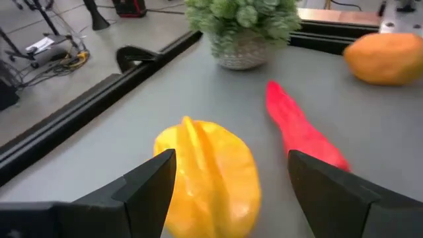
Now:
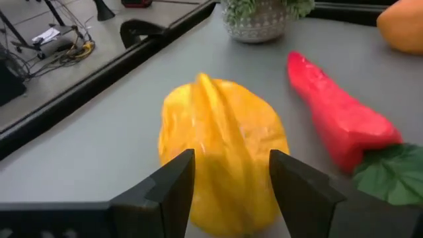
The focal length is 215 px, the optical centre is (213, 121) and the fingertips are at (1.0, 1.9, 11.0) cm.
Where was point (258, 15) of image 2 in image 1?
[240, 47]
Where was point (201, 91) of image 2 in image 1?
[185, 133]
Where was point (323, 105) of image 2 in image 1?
[290, 136]
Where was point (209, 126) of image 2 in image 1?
[191, 164]
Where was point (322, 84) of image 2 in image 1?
[292, 115]
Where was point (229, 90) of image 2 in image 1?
[209, 131]
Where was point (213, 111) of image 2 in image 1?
[194, 151]
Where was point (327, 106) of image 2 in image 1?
[293, 137]
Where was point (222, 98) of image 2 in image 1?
[202, 139]
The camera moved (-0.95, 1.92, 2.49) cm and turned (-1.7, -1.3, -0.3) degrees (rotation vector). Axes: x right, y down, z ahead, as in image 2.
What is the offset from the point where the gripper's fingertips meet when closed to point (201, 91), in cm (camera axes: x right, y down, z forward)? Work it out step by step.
Same point in image 1: (185, 133)
Lens distortion: small
Without the rotation = (185, 133) rotated by (1.7, 1.3, 0.3) degrees = (190, 126)
Shift in y = 126 − 91 = 35 px
Pixels from centre = 126 − 121 = 5 px
Depth = (focal length × move down − pixels from centre × move ahead) ÷ shift = (215 × 1.92 − 5 × 2.49) ÷ 35 = (412.8 − 12.45) ÷ 35 = 400.35 ÷ 35 = 11.4 cm
Right of the camera = (x − centre x) × depth ÷ focal length = (201 − 213) × 11.4 ÷ 215 = -0.6 cm
Down from the camera = (y − centre y) × depth ÷ focal length = (91 − 121) × 11.4 ÷ 215 = -1.6 cm
Offset = (right, down, depth) − fingertips = (-0.6, -1.6, 11.4) − (1.0, 1.9, 11.0) = (-1.6, -3.5, 0.4) cm
If I closed now, would that point be between the fingertips? no
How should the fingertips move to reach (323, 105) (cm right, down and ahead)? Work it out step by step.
Same point in image 1: (290, 136)
Lens distortion: small
Without the rotation = (290, 136) rotated by (1.7, 1.3, 0.3) degrees = (295, 130)
Shift in x = 295 − 323 = -28 px
Pixels from centre = 295 − 213 = 82 px
Depth = (focal length × move right − pixels from centre × move ahead) ÷ shift = (215 × (-0.95) − 82 × 2.49) ÷ (-28) = (-204.25 − 204.18) ÷ (-28) = -408.43 ÷ (-28) = 14.6 cm
Right of the camera = (x − centre x) × depth ÷ focal length = (323 − 213) × 14.6 ÷ 215 = 7.5 cm
Down from the camera = (y − centre y) × depth ÷ focal length = (105 − 121) × 14.6 ÷ 215 = -1.1 cm
Offset = (right, down, depth) − fingertips = (7.5, -1.1, 14.6) − (1.0, 1.9, 11.0) = (6.5, -3.0, 3.6) cm
If I closed now, would that point be between the fingertips? no
